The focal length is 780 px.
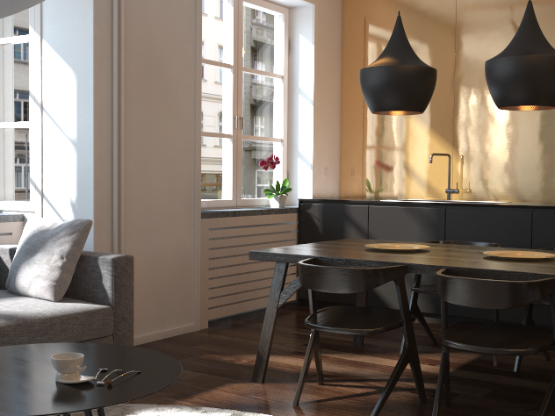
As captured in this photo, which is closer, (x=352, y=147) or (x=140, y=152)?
(x=140, y=152)

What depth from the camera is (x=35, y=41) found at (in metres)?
4.79

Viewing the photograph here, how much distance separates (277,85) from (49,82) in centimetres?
2406

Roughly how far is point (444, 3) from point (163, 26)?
2503 mm

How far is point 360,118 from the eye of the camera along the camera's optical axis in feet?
22.2

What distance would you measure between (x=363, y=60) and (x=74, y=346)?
4.63 m

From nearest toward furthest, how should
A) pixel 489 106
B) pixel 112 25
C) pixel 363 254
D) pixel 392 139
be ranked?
pixel 363 254 < pixel 112 25 < pixel 489 106 < pixel 392 139

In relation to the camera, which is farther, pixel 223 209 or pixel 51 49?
pixel 223 209

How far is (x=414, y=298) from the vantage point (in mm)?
4733

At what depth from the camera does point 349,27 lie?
6790 mm

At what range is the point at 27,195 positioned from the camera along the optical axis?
1938 inches

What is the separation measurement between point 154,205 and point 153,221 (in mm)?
101

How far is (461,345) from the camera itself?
10.3ft

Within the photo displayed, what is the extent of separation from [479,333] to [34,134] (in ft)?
9.76

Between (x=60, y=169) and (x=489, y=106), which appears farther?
(x=489, y=106)

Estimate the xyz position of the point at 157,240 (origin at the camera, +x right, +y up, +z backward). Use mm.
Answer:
(-767, -206, -5003)

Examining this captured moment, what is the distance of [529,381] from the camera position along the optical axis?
4046 mm

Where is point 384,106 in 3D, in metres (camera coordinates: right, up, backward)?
(0.56, 0.53, -4.03)

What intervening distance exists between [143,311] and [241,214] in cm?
116

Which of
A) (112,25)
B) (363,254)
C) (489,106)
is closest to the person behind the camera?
(363,254)

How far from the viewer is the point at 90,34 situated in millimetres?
4537

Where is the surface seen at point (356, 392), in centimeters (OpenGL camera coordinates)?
(39, -91, -382)

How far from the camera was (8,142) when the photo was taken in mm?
30335
